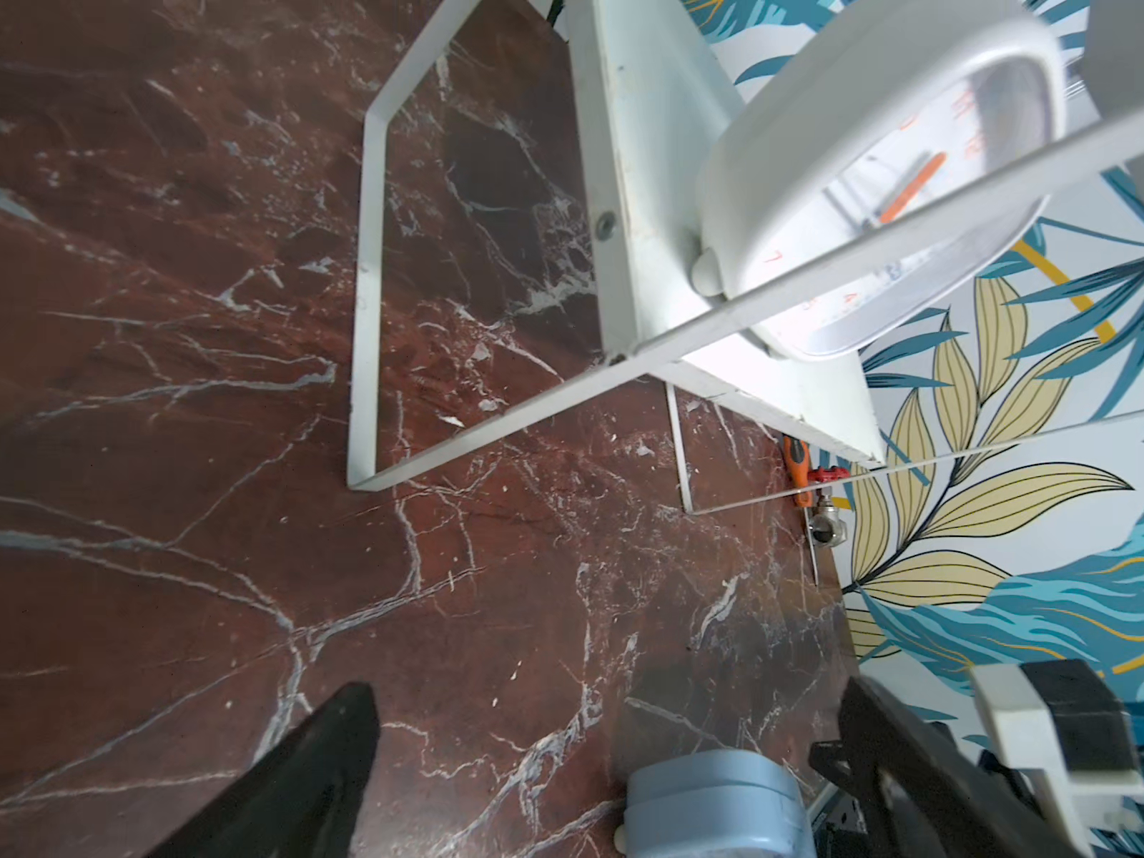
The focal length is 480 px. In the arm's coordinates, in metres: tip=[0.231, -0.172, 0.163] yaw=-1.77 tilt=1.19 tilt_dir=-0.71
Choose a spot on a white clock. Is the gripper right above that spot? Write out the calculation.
White clock: at (916, 96)
Spot straight below the gripper: (293, 695)
Error right in the image: about 0.008 m
Error up in the image: about 0.111 m
Image right, in the arm's axes = (cos(yaw), sin(yaw)) = (cos(-1.77), sin(-1.77)) = (-0.198, -0.980)
Image up, in the arm's axes = (-sin(yaw), cos(yaw)) = (0.980, -0.198)
Move = error right * image right + error up * image up = 0.008 * (-0.198, -0.980) + 0.111 * (0.980, -0.198) = (0.107, -0.030) m
New position = tip + move = (0.231, -0.172) + (0.107, -0.030) = (0.338, -0.202) m
Length of the move = sqrt(0.107^2 + (-0.030)^2) = 0.111 m
Lined up (within 0.02 m)? 0.111 >= 0.02, so no
